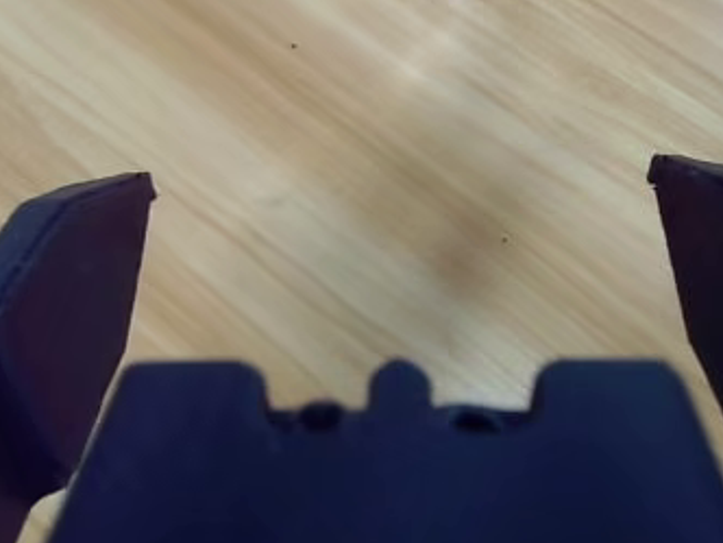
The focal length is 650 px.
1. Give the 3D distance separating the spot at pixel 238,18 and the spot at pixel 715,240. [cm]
around 32.7 cm
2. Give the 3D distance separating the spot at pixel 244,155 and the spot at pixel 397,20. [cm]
around 11.6 cm
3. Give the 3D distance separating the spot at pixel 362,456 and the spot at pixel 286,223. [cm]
around 29.3 cm
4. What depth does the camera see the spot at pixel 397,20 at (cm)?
around 35.8 cm
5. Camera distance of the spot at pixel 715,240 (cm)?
around 9.6 cm
